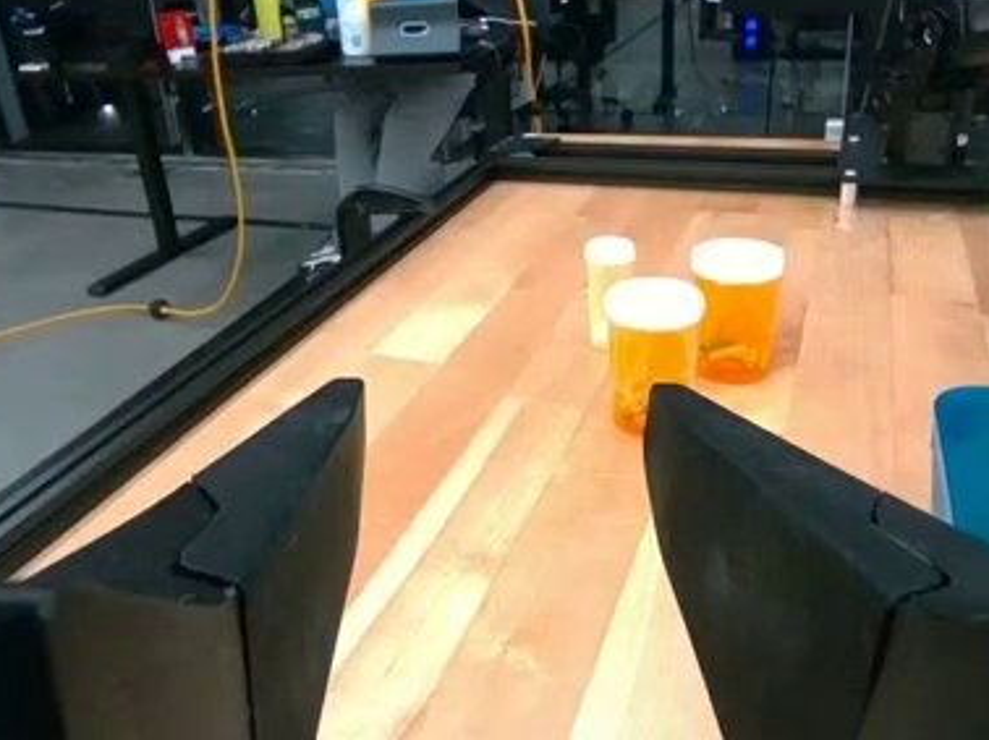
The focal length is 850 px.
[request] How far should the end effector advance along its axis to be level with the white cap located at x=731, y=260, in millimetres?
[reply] Roughly 310 mm ahead of the tips.
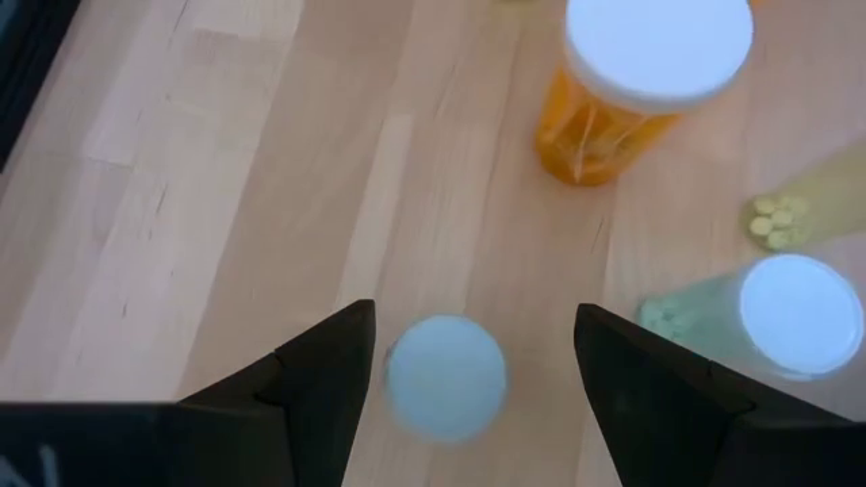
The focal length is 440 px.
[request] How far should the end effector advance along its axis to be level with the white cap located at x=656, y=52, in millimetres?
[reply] Roughly 18 mm ahead of the tips.
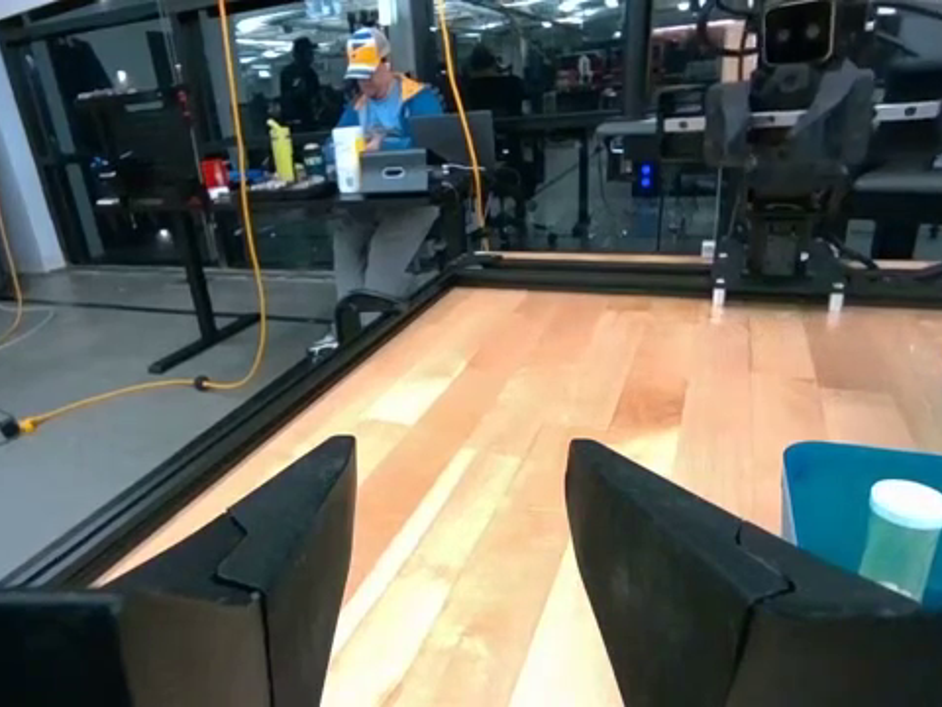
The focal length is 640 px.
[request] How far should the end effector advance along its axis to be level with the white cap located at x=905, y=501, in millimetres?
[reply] Roughly 121 mm ahead of the tips.
